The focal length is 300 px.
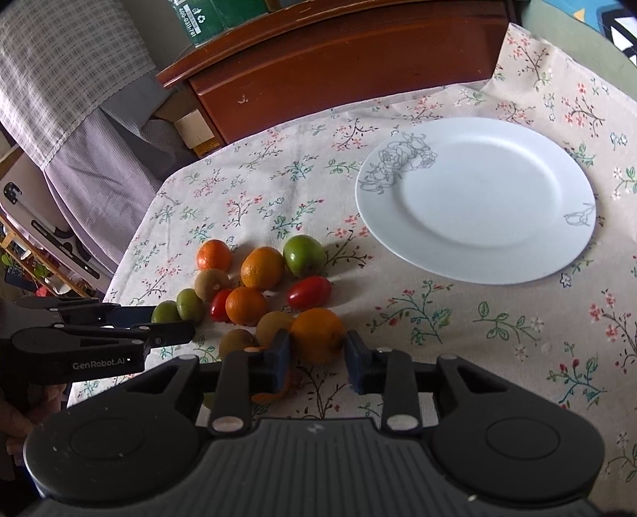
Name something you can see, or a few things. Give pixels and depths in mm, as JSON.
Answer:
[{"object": "white plate", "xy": [477, 199], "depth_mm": 204}, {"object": "orange", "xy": [316, 336], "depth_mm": 140}]

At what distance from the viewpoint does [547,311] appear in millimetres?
139

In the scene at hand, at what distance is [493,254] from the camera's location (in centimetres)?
16.6

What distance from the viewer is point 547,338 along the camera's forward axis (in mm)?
130

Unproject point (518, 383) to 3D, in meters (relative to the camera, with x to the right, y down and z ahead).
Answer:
(0.111, 0.063, 0.124)

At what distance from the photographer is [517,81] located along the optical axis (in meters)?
0.241

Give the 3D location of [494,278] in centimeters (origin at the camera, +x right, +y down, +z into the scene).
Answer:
(10.7, 0.7, 15.4)

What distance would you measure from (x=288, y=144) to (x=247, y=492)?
1.227ft

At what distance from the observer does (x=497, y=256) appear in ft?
0.539

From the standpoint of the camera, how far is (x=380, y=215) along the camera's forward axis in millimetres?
216

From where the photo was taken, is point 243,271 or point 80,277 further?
point 80,277

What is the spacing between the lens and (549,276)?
0.149 meters

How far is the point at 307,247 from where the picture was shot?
0.208 meters

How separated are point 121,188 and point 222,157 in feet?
0.990

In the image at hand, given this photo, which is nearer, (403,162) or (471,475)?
(471,475)

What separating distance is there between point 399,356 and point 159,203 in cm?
43.7

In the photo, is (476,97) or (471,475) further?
(476,97)

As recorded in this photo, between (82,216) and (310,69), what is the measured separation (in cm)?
58.6
